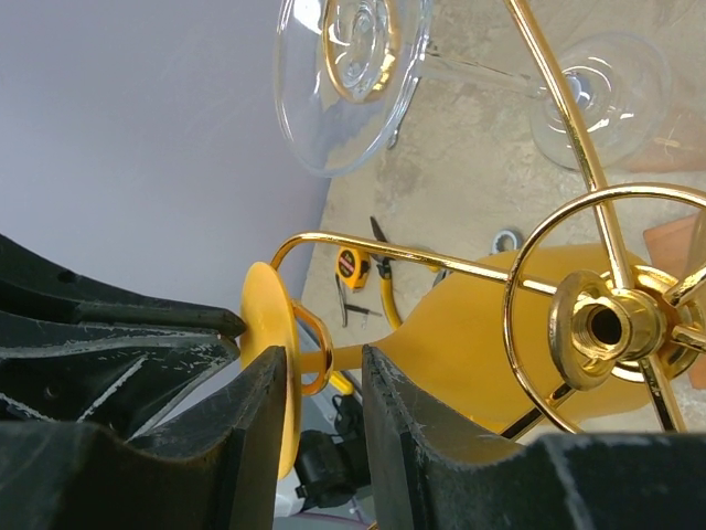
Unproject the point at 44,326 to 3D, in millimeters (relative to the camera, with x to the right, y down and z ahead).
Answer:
(-120, 24, 179)

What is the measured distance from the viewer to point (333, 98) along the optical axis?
5.77 inches

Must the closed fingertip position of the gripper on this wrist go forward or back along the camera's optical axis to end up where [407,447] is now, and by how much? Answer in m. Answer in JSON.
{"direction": "back", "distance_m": 0.077}

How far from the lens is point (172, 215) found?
65.3 centimetres

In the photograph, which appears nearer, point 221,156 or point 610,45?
point 610,45

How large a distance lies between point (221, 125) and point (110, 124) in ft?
0.45

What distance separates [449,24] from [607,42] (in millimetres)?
194

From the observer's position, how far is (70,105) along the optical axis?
529 millimetres

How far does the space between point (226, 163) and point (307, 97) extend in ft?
1.78

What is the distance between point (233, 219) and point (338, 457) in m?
0.36

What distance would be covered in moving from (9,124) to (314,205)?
1.370 feet

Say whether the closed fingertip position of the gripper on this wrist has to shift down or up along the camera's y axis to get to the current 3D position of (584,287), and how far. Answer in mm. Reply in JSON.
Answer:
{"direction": "up", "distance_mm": 24}

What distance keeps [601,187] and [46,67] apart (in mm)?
588

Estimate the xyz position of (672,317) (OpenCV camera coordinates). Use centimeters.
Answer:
(6.1, 1.0, 9.5)

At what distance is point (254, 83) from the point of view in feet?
2.07

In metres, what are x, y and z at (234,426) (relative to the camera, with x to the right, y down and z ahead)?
(-0.020, 0.027, 0.079)

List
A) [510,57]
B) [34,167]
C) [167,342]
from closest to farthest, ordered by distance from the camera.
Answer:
[167,342], [510,57], [34,167]

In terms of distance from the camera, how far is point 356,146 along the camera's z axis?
13.5 cm

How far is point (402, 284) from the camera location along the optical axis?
24.48 inches

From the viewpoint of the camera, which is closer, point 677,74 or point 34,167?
point 677,74

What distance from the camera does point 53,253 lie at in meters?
0.59

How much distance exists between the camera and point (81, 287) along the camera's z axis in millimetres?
197

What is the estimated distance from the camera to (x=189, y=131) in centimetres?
61.5

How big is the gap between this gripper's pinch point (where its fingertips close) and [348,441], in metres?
0.55

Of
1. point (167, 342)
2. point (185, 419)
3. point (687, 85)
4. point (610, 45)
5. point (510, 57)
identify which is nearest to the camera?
point (185, 419)

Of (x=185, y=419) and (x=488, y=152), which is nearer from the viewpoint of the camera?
(x=185, y=419)

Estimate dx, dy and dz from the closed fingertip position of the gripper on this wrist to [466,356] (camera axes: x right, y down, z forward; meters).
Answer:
(0.051, 0.005, 0.028)
